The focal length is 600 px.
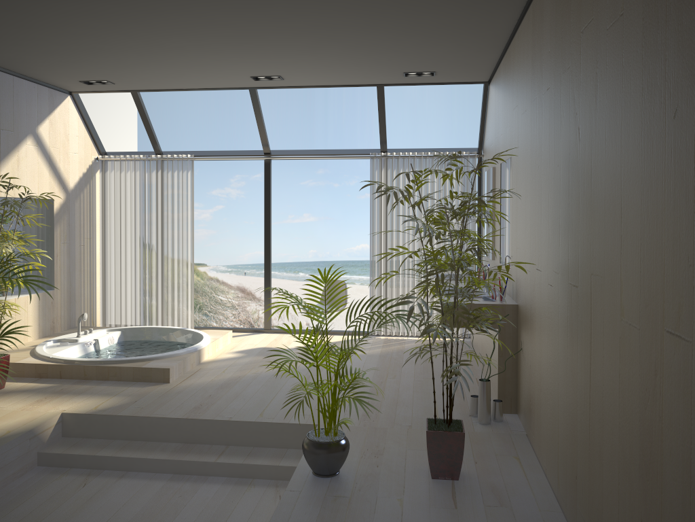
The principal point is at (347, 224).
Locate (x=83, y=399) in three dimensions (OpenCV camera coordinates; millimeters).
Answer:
(-1997, 1319, 4550)

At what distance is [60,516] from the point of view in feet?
10.9

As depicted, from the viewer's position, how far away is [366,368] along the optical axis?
550 centimetres

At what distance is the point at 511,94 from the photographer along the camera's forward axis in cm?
458

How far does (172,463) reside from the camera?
386 cm

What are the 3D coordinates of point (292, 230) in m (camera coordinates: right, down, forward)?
(-1.59, 0.17, 17.30)

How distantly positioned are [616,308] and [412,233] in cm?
474

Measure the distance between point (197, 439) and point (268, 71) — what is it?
332 cm

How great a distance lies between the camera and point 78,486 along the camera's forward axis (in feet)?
12.0

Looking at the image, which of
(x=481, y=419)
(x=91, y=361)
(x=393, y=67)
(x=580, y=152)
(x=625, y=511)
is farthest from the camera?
(x=393, y=67)

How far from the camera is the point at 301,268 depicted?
17.3 m

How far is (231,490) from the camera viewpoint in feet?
11.9

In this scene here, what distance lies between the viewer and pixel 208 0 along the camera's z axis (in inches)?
150

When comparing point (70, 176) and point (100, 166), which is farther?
point (100, 166)

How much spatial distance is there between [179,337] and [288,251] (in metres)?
10.8

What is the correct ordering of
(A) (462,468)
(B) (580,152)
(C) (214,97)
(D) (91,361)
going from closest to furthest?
(B) (580,152), (A) (462,468), (D) (91,361), (C) (214,97)

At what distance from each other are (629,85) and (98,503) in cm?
347

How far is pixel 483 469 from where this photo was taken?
131 inches

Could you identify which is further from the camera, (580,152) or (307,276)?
(307,276)

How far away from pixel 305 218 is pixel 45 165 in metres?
11.3

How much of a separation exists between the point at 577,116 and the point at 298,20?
2.28 metres

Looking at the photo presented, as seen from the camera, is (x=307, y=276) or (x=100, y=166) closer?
(x=100, y=166)

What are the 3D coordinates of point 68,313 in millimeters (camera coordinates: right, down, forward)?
(-3095, 985, 6674)
